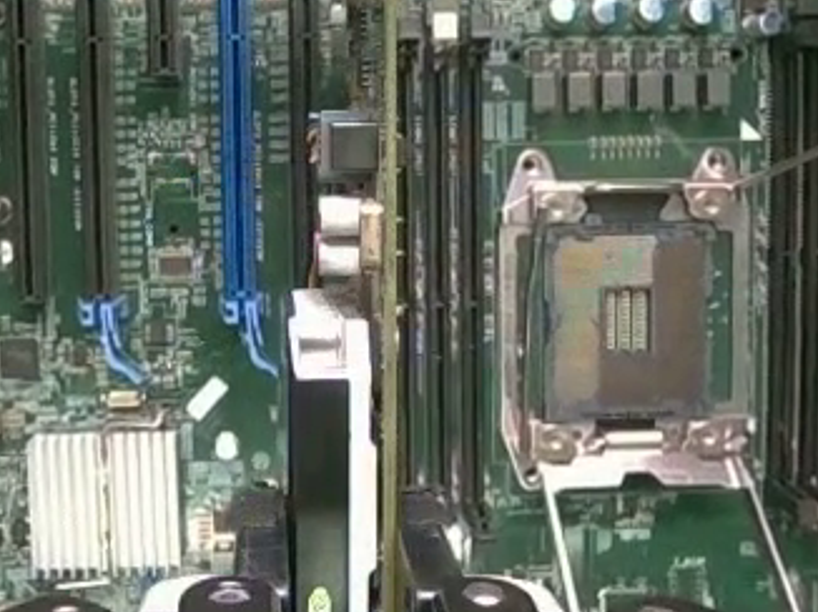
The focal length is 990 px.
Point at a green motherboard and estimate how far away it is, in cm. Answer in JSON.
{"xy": [159, 259], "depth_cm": 29.6}
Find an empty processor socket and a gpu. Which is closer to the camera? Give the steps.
Empty processor socket: at (621, 322), depth ≈ 29.9 cm
Gpu: at (332, 570), depth ≈ 12.9 cm
Comparison: 12.9 < 29.9
Closer to the camera: gpu
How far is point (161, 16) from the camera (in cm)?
28.4
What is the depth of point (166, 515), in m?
0.295
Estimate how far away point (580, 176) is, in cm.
29.7
